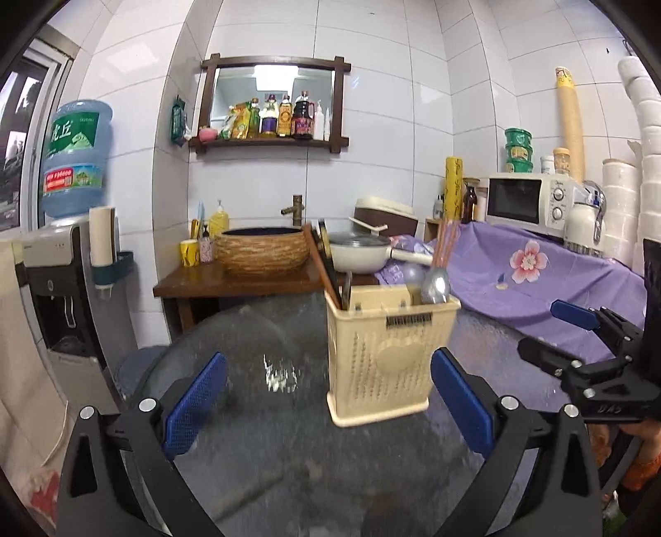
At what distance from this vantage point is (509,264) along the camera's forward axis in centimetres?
78.3

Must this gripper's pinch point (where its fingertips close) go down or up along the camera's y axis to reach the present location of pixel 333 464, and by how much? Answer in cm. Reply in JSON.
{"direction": "down", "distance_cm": 16.4}

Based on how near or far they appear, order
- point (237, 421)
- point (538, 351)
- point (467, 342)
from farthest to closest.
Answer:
1. point (467, 342)
2. point (237, 421)
3. point (538, 351)

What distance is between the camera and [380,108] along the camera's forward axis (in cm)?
113.5

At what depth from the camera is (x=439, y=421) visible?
0.271 meters

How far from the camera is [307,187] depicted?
1.184m

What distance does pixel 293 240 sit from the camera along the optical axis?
84.3 cm

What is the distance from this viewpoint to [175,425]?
0.200 feet

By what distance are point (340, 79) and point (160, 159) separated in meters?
0.944

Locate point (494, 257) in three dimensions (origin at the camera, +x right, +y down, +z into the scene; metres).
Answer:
(0.658, -0.086, 0.860)

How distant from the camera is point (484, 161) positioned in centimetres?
105.8

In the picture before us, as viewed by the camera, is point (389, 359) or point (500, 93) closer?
point (389, 359)

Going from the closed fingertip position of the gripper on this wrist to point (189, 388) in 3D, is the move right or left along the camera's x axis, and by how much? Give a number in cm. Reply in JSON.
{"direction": "left", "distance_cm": 5.2}

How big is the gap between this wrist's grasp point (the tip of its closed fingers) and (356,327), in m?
0.105

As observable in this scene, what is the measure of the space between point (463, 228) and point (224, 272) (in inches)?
41.69

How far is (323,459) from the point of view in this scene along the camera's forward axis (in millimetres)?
223

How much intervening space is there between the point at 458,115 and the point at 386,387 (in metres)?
1.601

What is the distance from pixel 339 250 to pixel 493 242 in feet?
2.099

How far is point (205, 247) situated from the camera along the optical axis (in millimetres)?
1008

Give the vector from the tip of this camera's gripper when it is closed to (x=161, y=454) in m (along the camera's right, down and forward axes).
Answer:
(-0.046, 0.013, -0.085)

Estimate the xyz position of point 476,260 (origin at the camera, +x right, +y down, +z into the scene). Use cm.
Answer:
(59.9, -7.3, 91.9)

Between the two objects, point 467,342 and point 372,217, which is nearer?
point 467,342

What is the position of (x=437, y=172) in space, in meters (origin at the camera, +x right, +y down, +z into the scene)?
(0.631, -0.623, 1.309)

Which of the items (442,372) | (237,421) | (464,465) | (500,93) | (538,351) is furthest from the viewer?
(500,93)

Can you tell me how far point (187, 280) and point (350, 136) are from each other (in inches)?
40.21

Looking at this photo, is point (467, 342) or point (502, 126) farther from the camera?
point (502, 126)

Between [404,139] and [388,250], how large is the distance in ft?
2.515
